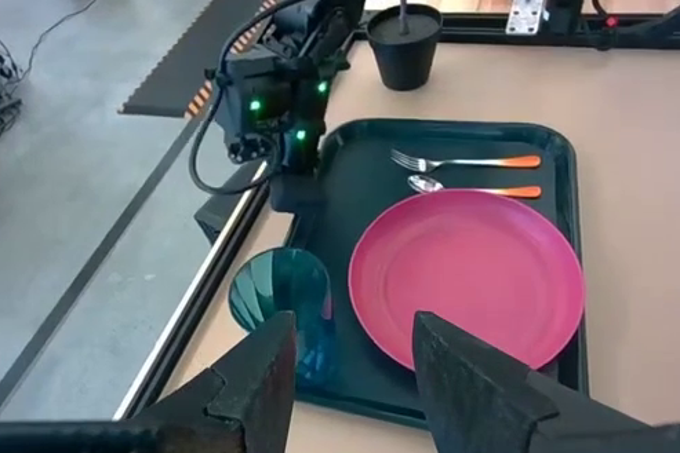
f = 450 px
* **the cup at pixel (x=280, y=281) distance from fingertips:** 0.325 metres
